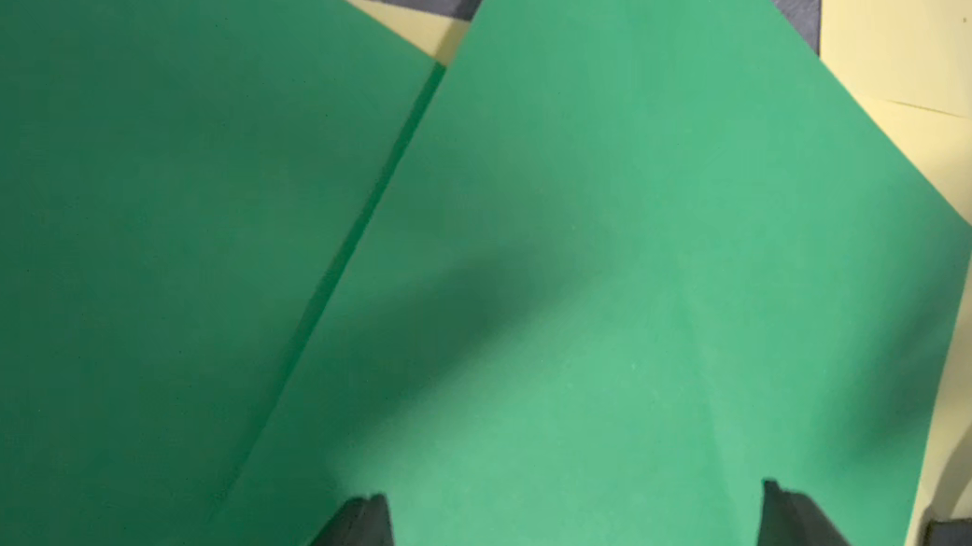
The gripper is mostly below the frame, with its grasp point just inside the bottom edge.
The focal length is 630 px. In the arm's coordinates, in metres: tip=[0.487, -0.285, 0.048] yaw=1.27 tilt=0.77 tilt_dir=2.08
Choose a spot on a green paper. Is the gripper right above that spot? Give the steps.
Green paper: pixel (641, 312)
Where the gripper would land: (484, 476)
Offset right in the picture ≈ 0.038 m
Offset up in the picture ≈ 0.026 m
Picture right, in the arm's axes = (cos(yaw), sin(yaw)) = (cos(1.27), sin(1.27)) = (0.296, 0.955)
Picture up, in the arm's axes = (-sin(yaw), cos(yaw)) = (-0.955, 0.296)
Move = offset right × picture right + offset up × picture up = 0.038 × (0.296, 0.955) + 0.026 × (-0.955, 0.296) = (-0.014, 0.044) m
New position = tip + move = (0.487, -0.285) + (-0.014, 0.044) = (0.473, -0.241) m
Length of the move = √((-0.014)² + 0.044²) = 0.046 m
Lined up (within 0.02 m)? 0.046 ≥ 0.02, so no
